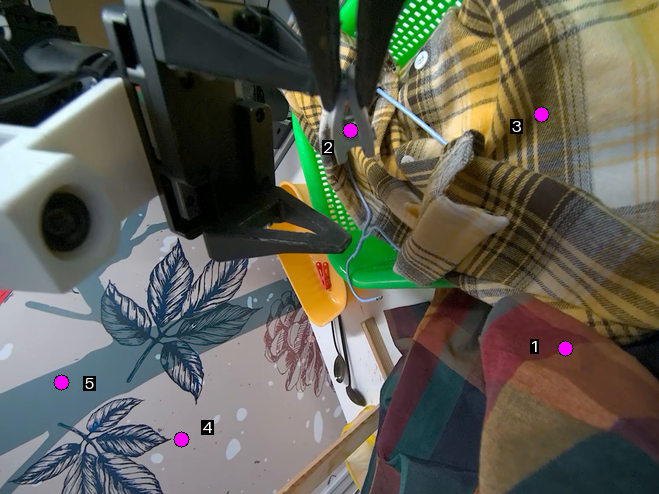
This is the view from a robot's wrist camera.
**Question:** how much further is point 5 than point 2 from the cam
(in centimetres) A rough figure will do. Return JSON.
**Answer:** {"result_cm": 41}

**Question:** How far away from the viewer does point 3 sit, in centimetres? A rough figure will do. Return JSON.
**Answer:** {"result_cm": 16}

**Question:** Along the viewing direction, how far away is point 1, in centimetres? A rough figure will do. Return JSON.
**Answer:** {"result_cm": 10}

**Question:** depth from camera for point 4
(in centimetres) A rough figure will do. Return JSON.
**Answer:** {"result_cm": 57}

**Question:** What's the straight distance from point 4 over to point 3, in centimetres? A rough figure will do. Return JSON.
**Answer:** {"result_cm": 73}

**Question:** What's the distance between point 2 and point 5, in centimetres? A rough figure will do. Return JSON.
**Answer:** {"result_cm": 67}

